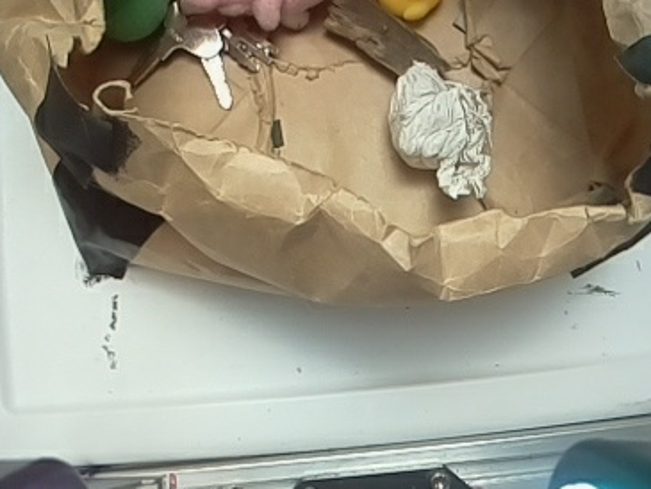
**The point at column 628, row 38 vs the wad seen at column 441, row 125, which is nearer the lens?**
the point at column 628, row 38

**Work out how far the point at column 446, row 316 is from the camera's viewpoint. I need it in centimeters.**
27.8 centimeters

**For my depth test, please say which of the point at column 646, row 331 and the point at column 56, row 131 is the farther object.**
the point at column 646, row 331

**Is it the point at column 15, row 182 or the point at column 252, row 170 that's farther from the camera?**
the point at column 15, row 182

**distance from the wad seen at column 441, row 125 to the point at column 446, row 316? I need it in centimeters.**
8.7 centimeters

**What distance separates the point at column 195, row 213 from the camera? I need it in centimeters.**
19.5 centimeters

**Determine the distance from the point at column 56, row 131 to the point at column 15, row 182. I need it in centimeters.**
12.4 centimeters

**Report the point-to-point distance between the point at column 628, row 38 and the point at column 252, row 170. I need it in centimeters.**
13.7 centimeters

